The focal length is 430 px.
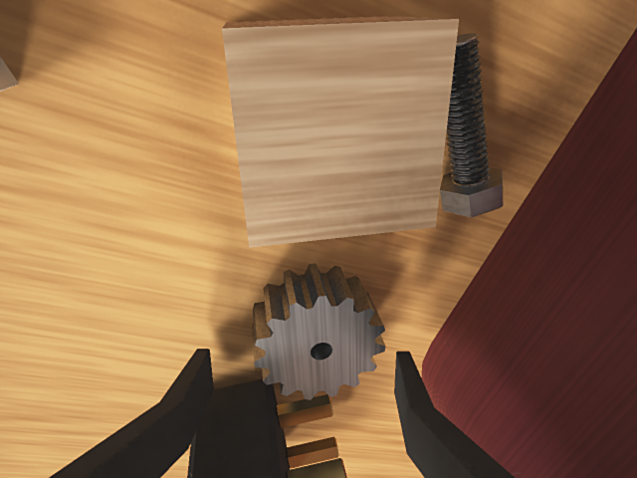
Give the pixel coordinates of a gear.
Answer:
(314, 327)

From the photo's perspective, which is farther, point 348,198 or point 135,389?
point 135,389

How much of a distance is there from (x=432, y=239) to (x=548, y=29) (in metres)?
0.06

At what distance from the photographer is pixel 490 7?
104 millimetres

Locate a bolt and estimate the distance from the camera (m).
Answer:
(469, 139), 0.106 m

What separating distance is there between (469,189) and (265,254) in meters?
0.06

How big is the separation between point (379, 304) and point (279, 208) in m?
0.07

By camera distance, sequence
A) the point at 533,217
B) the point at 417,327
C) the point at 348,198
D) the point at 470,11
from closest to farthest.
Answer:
the point at 348,198
the point at 470,11
the point at 533,217
the point at 417,327

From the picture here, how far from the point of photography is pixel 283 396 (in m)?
0.15

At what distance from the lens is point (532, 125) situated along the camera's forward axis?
121mm

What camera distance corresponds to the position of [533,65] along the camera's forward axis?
11.3 cm

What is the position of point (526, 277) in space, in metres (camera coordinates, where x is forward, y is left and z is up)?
(0.123, -0.060, -0.011)

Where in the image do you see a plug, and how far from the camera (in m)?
[253,436], 0.123 m

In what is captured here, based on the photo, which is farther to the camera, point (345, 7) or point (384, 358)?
point (384, 358)

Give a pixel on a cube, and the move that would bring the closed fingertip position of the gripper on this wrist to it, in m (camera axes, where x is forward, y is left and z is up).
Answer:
(339,123), offset (-0.057, -0.008, 0.060)

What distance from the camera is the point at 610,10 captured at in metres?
0.11

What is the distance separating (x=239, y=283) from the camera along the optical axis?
5.06 inches

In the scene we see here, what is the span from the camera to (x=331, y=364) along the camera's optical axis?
0.418 ft

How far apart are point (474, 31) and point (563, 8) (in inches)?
0.94

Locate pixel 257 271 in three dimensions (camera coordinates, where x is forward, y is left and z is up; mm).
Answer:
(128, 18, -10)

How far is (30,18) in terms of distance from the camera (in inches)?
3.52
